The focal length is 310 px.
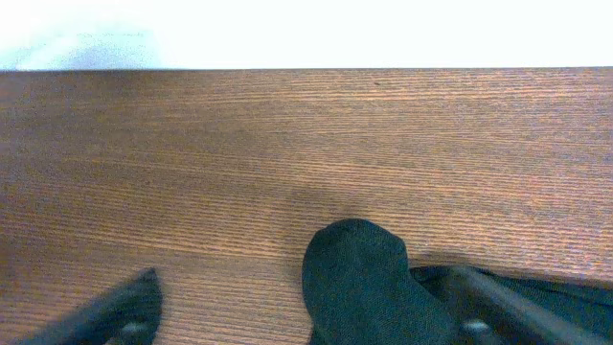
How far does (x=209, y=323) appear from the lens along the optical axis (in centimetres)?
18.8

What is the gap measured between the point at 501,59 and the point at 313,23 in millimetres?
142

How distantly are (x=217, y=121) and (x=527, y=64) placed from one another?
0.24m

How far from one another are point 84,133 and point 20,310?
13.2 centimetres

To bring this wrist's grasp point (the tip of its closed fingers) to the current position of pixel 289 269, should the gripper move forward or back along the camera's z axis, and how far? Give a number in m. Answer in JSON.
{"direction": "forward", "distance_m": 0.100}

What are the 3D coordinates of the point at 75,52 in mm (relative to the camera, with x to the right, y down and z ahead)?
(-192, -100, 255)

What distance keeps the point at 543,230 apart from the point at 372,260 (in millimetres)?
111

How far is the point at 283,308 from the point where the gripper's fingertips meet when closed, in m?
0.10

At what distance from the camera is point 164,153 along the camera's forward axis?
9.33 inches

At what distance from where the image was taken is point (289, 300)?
0.19 m

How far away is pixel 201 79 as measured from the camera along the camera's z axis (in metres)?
0.26

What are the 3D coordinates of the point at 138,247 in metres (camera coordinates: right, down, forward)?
(-0.115, 0.051, 0.211)

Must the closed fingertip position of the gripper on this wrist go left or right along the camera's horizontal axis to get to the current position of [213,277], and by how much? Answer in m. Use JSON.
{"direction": "left", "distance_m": 0.059}

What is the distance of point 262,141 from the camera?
0.23 metres

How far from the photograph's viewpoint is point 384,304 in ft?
0.53

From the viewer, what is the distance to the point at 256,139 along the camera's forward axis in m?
0.23

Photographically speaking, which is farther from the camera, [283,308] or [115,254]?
[115,254]

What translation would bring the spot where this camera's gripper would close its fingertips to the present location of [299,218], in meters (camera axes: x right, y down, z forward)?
(-0.004, -0.004, 0.112)

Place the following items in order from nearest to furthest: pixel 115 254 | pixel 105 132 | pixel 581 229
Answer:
1. pixel 581 229
2. pixel 115 254
3. pixel 105 132

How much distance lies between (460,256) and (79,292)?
245 millimetres

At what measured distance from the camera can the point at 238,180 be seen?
0.22m

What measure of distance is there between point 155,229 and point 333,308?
134mm

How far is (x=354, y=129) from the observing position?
227 mm

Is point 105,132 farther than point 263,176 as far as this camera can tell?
Yes

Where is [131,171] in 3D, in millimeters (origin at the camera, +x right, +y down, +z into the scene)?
(-133, -2, 234)

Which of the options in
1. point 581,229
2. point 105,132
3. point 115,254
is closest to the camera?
point 581,229

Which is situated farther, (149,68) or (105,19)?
(149,68)
